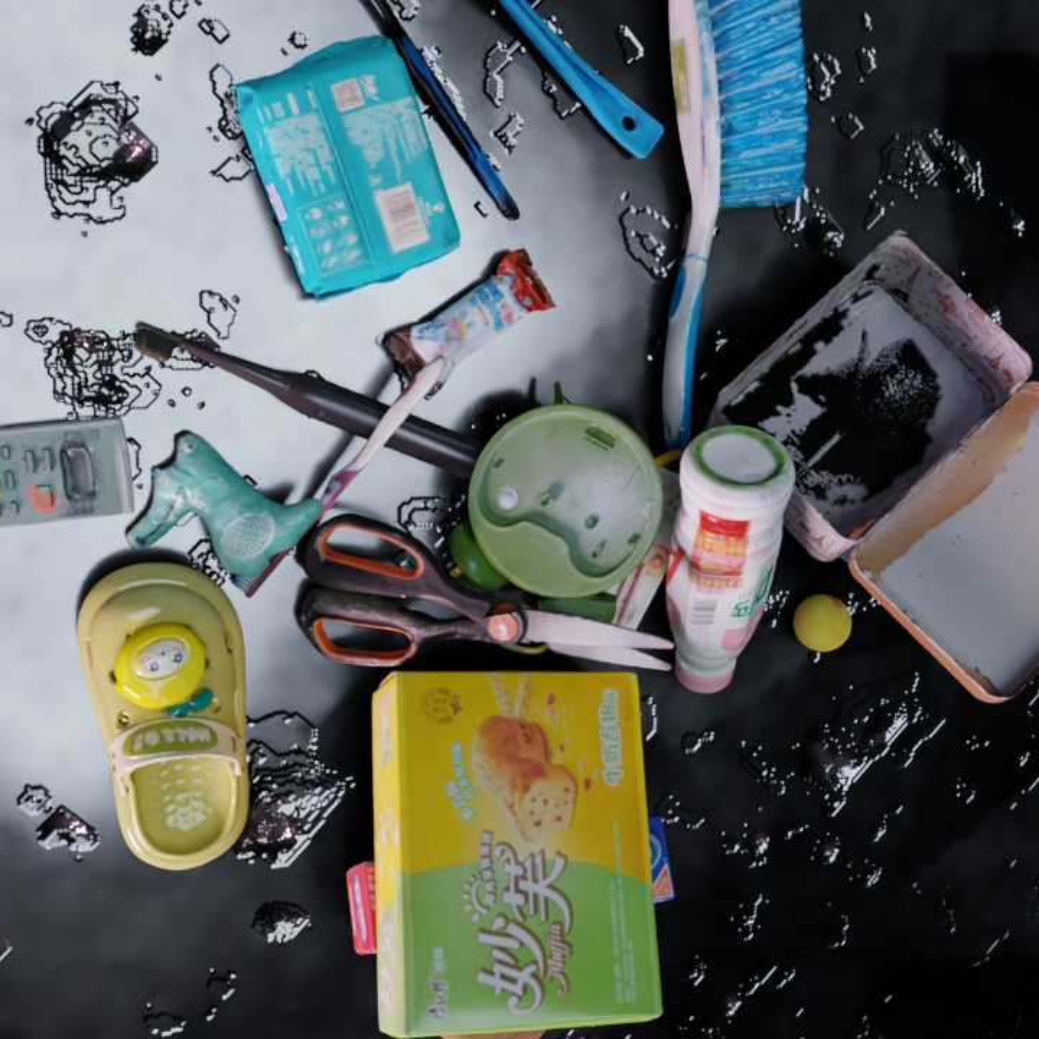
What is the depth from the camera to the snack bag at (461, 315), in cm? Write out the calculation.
Edge pixels: (399, 369), (537, 273)
Physical size across the view ≈ 10.2 cm
Size in pixels = sqrt((537 - 399)^2 + (369 - 273)^2) = 168 px
Focal length ≈ 1320 px
Depth = focal length * physical size / size in pixels = 1320 * 10.2 / 168 = 80.1 cm
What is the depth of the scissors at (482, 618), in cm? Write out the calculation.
Edge pixels: (317, 526), (666, 670)
Physical size across the view ≈ 22.2 cm
Size in pixels = sqrt((666 - 317)^2 + (670 - 526)^2) = 378 px
Depth = focal length * physical size / size in pixels = 1320 * 22.2 / 378 = 77.5 cm
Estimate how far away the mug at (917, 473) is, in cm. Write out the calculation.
Edge pixels: (982, 390), (828, 559)
Physical size across the view ≈ 15.9 cm
Size in pixels = sqrt((982 - 828)^2 + (559 - 390)^2) = 229 px
Depth = focal length * physical size / size in pixels = 1320 * 15.9 / 229 = 91.7 cm
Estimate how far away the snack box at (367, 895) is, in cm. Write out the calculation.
Edge pixels: (350, 912), (669, 860)
Physical size across the view ≈ 21.0 cm
Size in pixels = sqrt((669 - 350)^2 + (912 - 860)^2) = 323 px
Depth = focal length * physical size / size in pixels = 1320 * 21.0 / 323 = 85.8 cm
